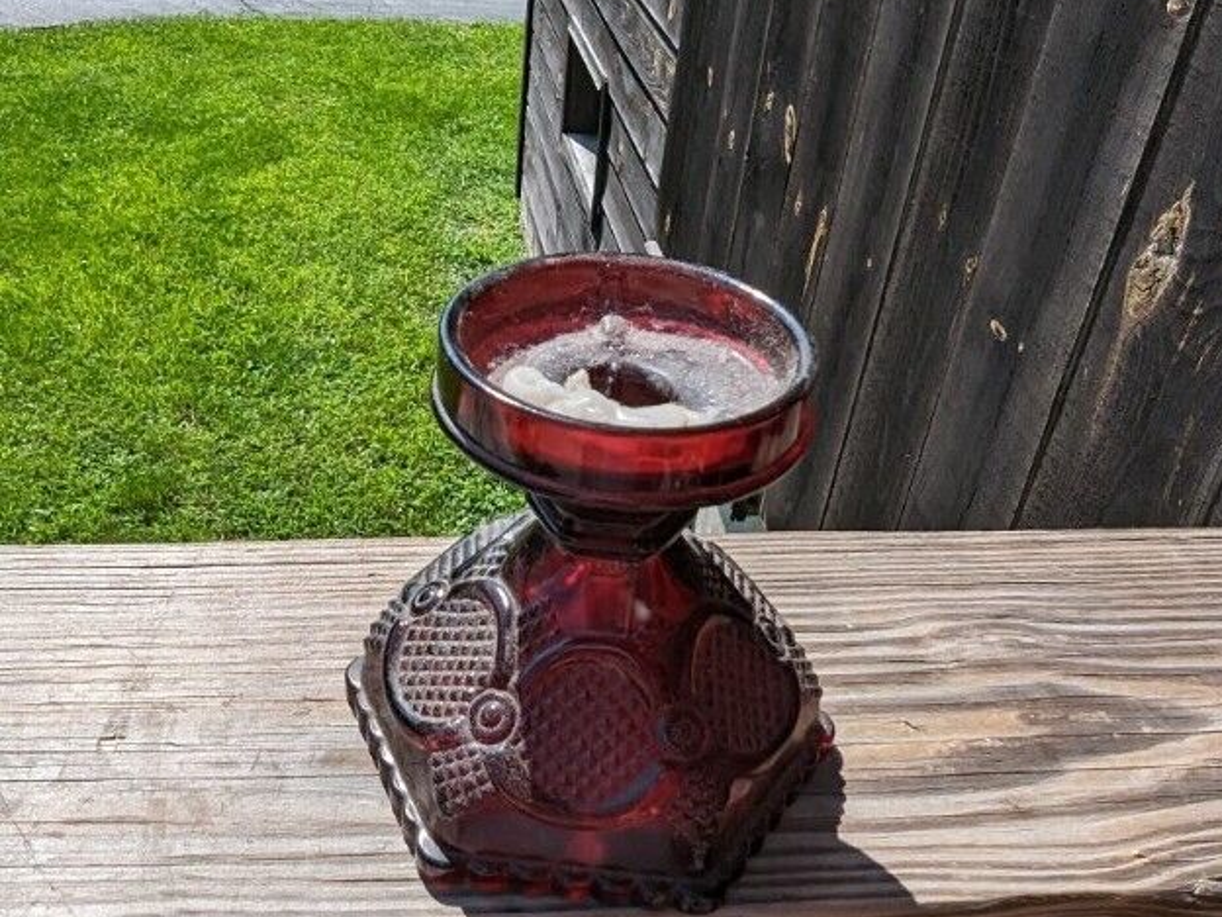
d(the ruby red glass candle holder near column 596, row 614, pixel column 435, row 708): 3.8 centimetres
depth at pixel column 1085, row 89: 62.0 centimetres
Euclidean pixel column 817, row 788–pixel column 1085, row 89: 26.8 centimetres
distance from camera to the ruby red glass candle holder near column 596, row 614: 41.8 centimetres
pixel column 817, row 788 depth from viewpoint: 43.5 centimetres
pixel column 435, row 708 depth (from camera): 41.9 centimetres
